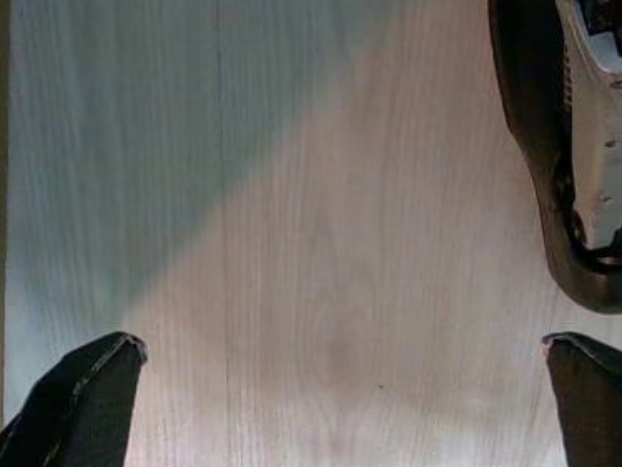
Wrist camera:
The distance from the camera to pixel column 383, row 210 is 15.0 inches.
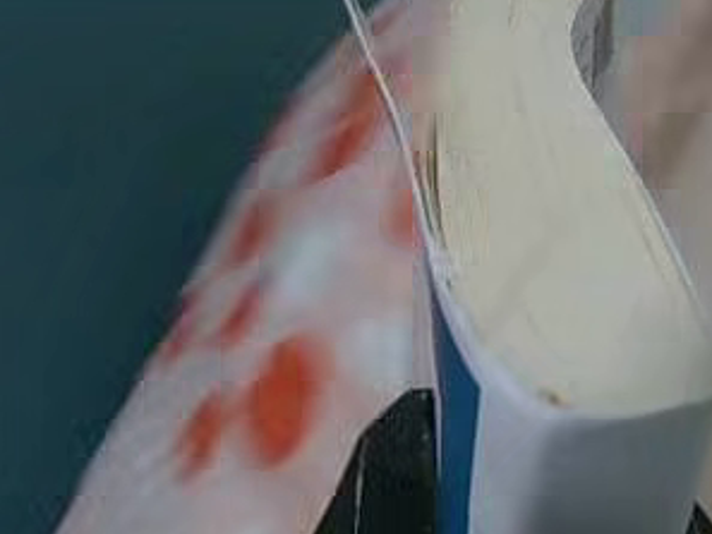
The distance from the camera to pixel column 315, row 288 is 21.4 inches.
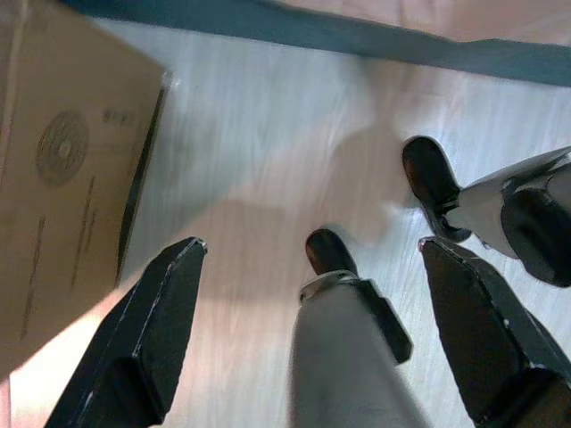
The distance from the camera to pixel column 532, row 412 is 2.7 inches.
